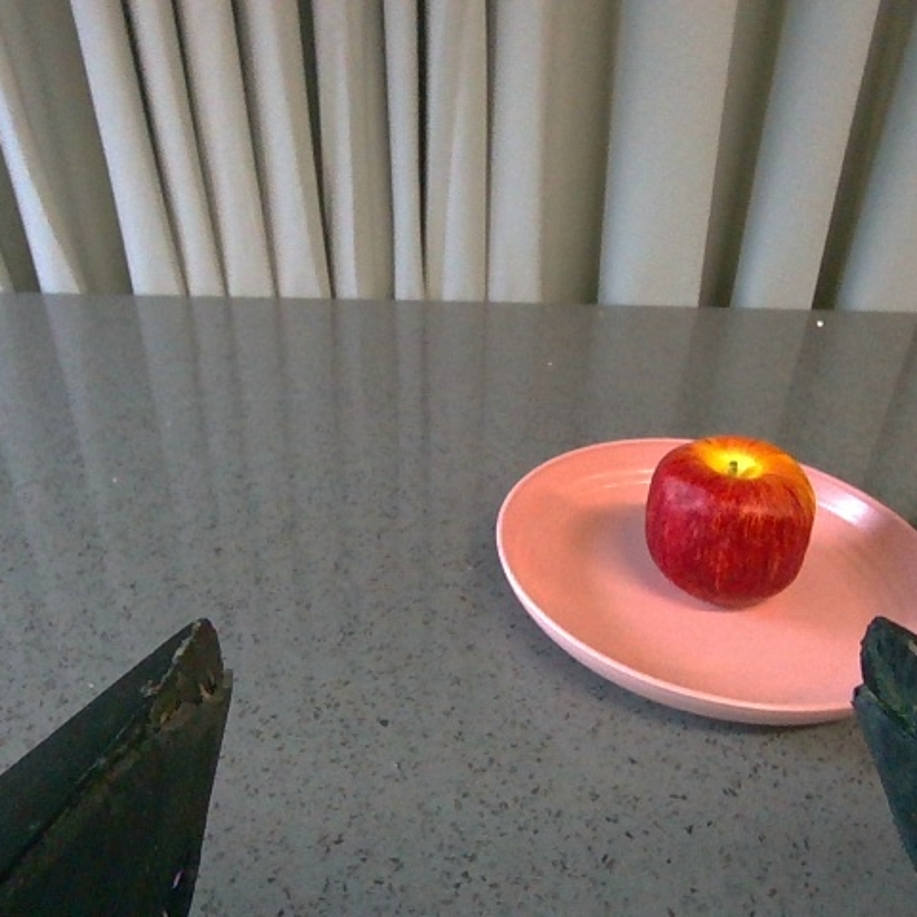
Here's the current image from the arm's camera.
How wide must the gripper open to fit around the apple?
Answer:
6.7cm
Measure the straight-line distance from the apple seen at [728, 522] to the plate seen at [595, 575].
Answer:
7.7cm
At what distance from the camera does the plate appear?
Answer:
35.8cm
